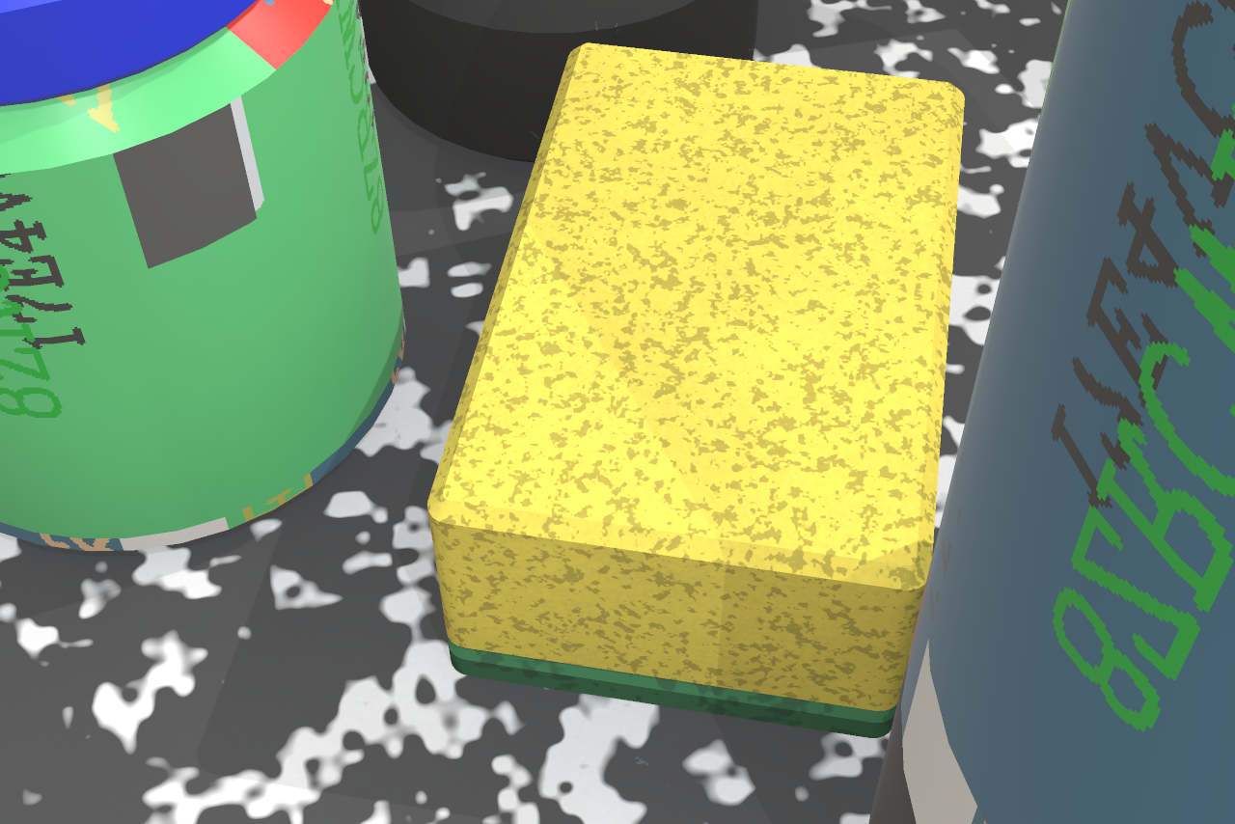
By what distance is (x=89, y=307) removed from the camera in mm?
195

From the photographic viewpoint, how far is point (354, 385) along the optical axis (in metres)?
0.23

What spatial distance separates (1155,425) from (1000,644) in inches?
1.44

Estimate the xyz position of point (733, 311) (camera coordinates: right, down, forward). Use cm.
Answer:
(1.5, -1.3, 21.7)

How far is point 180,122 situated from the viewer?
0.18 metres

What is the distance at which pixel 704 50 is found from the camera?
0.28 metres

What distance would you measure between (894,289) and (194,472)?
96 millimetres

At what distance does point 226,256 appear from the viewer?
199mm

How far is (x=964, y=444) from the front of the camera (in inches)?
5.72

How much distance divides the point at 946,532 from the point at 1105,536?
3.9 cm

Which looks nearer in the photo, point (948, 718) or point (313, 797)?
point (948, 718)

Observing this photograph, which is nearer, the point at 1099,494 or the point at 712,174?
the point at 1099,494

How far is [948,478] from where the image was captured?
24.6cm

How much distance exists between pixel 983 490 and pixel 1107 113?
0.135 ft

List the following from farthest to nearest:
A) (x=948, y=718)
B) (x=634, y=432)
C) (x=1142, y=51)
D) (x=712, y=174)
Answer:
(x=712, y=174) > (x=634, y=432) > (x=948, y=718) > (x=1142, y=51)

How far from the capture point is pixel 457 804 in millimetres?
213

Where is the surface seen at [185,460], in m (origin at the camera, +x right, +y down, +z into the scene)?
(-0.057, 0.006, 0.220)

